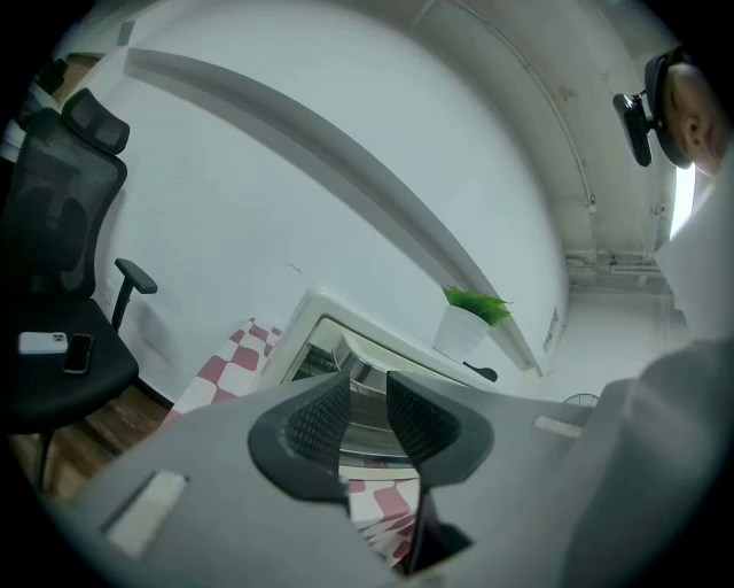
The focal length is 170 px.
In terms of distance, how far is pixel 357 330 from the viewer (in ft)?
0.528

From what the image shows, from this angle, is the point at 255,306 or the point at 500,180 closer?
the point at 255,306

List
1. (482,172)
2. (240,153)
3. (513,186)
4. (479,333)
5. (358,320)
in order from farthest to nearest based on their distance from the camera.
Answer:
1. (513,186)
2. (482,172)
3. (240,153)
4. (479,333)
5. (358,320)

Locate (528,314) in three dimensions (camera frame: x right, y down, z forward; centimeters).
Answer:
(125.5, 17.5, 107.8)

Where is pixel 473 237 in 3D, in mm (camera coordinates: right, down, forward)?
(496, -262, 734)

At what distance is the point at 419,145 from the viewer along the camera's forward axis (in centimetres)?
58.8

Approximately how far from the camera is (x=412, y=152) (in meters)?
0.579

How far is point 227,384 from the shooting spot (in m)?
0.257

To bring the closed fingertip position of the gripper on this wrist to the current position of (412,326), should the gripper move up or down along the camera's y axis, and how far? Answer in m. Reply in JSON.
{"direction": "down", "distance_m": 0.120}

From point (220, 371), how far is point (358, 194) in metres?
0.741

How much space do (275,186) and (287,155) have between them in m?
0.147

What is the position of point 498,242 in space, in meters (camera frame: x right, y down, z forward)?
(0.728, -0.277, 0.825)

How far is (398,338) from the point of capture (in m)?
0.175

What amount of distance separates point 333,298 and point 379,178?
0.658 metres

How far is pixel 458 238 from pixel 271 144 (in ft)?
2.911

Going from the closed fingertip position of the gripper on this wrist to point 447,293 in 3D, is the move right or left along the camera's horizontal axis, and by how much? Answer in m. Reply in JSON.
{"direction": "right", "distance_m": 0.171}

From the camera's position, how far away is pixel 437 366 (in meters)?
0.198

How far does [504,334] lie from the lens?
3.911 feet

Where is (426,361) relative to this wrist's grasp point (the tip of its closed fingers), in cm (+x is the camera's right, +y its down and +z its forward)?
(5.9, 2.8, 8.1)

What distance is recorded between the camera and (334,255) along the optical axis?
66.5cm

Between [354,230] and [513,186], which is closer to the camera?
[354,230]

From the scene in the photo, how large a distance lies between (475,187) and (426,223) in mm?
368

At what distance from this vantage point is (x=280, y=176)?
553mm

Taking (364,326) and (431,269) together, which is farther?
(431,269)

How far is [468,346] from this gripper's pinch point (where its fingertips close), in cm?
28.3

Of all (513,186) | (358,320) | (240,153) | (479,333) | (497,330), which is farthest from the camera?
(497,330)

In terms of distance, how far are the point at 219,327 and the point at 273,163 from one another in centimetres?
67.0
